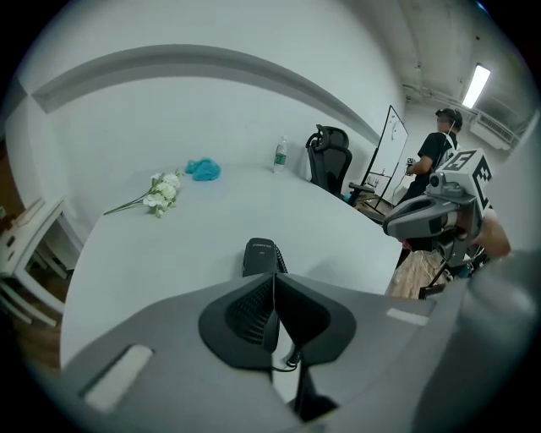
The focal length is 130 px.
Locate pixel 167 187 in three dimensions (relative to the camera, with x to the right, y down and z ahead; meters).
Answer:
(-0.324, -0.087, 0.327)

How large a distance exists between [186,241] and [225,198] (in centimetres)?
21.8

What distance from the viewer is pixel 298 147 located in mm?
1173

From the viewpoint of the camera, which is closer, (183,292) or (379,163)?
(183,292)

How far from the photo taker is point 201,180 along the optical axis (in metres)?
0.53

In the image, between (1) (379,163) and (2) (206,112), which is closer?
(2) (206,112)

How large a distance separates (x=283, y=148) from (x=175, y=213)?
61.6cm

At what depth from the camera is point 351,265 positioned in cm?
27.9

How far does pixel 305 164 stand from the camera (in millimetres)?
1335

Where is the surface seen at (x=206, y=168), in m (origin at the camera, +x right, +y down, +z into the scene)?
(-0.323, -0.230, 0.569)

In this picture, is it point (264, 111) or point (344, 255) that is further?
point (264, 111)

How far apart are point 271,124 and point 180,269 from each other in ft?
3.66

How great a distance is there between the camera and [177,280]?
0.620 ft

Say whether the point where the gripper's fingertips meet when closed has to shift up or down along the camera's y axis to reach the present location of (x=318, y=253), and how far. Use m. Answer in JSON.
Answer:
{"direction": "down", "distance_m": 0.042}

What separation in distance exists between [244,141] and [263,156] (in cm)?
20.9

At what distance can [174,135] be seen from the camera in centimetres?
60.3

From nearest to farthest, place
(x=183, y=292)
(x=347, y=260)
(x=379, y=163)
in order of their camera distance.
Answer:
1. (x=183, y=292)
2. (x=347, y=260)
3. (x=379, y=163)

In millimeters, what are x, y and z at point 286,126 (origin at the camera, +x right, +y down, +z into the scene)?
(130, -781, 985)

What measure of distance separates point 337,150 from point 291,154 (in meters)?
0.44

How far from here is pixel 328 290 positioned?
2.91 inches

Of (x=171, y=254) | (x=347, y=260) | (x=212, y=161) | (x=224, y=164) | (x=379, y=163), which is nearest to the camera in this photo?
(x=171, y=254)

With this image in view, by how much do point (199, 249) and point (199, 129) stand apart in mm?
816

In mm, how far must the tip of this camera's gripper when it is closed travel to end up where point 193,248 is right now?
232

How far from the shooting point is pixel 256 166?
2.741 feet

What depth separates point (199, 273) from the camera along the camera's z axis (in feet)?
0.69

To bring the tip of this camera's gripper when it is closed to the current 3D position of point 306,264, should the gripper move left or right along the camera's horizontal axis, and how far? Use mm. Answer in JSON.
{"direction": "right", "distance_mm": 69}

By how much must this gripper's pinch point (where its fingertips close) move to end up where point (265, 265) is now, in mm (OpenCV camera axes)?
(-18, 25, 82)
